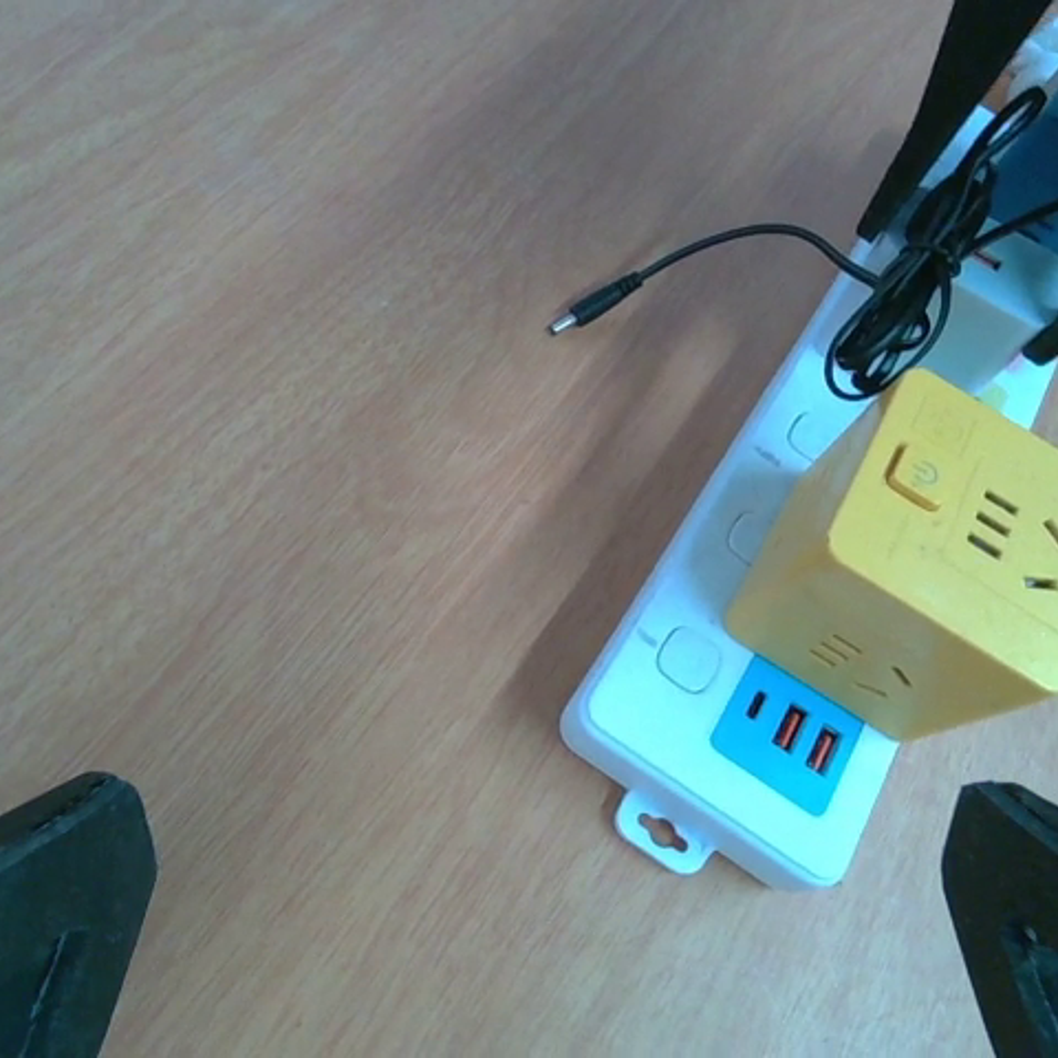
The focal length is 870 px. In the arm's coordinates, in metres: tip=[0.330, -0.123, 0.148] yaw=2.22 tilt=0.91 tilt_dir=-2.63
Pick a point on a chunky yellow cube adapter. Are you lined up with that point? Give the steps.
Chunky yellow cube adapter: pixel (926, 578)
Where the gripper would land, going straight down: (454, 887)
Gap right in the picture ≈ 0.087 m
Gap up in the picture ≈ 0.057 m
Picture right, in the arm's axes = (cos(yaw), sin(yaw)) = (cos(2.22), sin(2.22)) = (-0.605, 0.797)
Picture up, in the arm's axes = (-sin(yaw), cos(yaw)) = (-0.797, -0.605)
Move = gap right * picture right + gap up * picture up = 0.087 * (-0.605, 0.797) + 0.057 * (-0.797, -0.605) = (-0.098, 0.035) m
Goal = tip + move = (0.330, -0.123) + (-0.098, 0.035) = (0.232, -0.088) m
Length of the move = sqrt((-0.098)^2 + 0.035^2) = 0.104 m
Lined up (within 0.02 m)? 0.104 >= 0.02, so no
